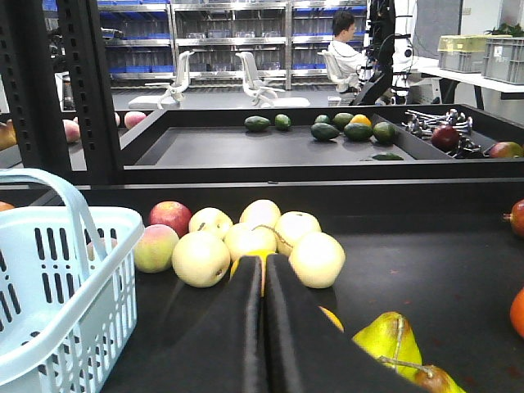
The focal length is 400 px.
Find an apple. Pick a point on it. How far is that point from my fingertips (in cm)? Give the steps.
Where the fingertips would meet: pixel (260, 285), depth ≈ 12.0 cm
Apple: pixel (201, 258), depth ≈ 58.1 cm
Forward = object depth − fingertip depth = 58.1 − 12.0 = 46.1 cm
Right of the fingertips ≈ -8.6 cm
Down from the fingertips ≈ 7.6 cm
Straight-line distance = √(forward² + right² + down²) = √(46.1² + (-8.6)² + 7.6²) = 47.5 cm
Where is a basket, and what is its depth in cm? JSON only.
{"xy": [68, 310], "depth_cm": 32.5}
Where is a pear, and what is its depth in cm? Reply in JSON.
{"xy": [388, 337], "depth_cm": 40.0}
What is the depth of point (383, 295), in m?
0.580
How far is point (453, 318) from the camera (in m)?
0.533
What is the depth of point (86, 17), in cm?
75.1
